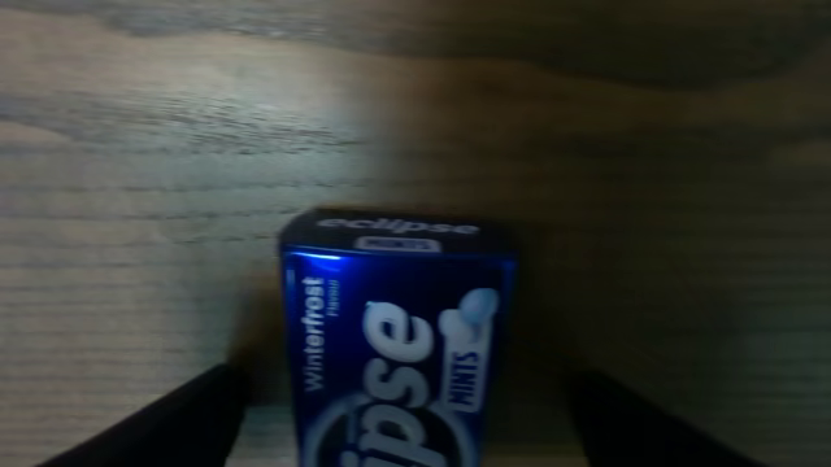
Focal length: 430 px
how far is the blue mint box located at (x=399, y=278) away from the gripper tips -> Something like 4.1 cm.
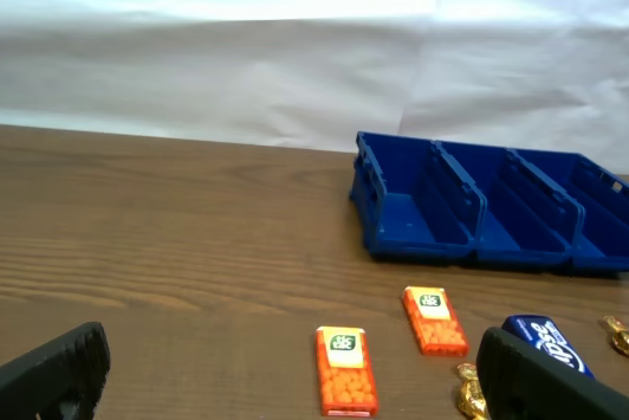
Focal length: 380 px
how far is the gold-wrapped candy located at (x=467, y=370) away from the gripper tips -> Something like 25.5 cm.
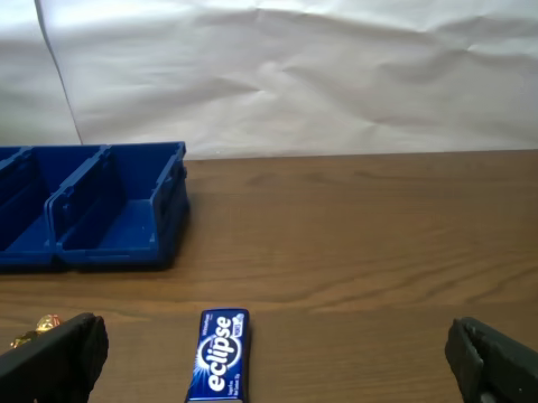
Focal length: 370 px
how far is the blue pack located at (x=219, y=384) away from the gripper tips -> Something like 17.5 cm.
